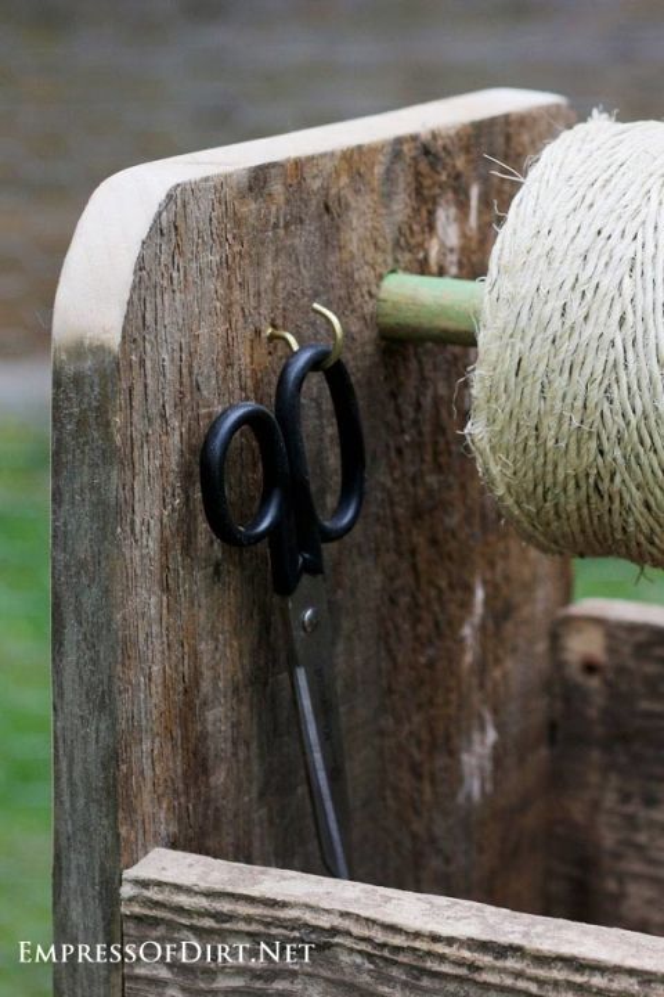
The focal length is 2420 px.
I'd like the distance from the camera to the scissor blade near (x=318, y=716). A rough figure will do.
That's 85 cm.
Depth of the wooden dowel from the viewer? A rough figure will do.
The depth is 88 cm.
depth of the black scissor handle near (x=299, y=454)
A rough figure will do.
I'd estimate 81 cm.
How far off is the pair of scissors from whoever took this picture? A rough figure will do.
Roughly 82 cm.
Camera-to-weathered wooden board near (x=213, y=604) range? A rough figure will do.
It's about 80 cm away.
i need the depth for the spot at (x=542, y=472)
A rough figure will do.
Depth: 80 cm.
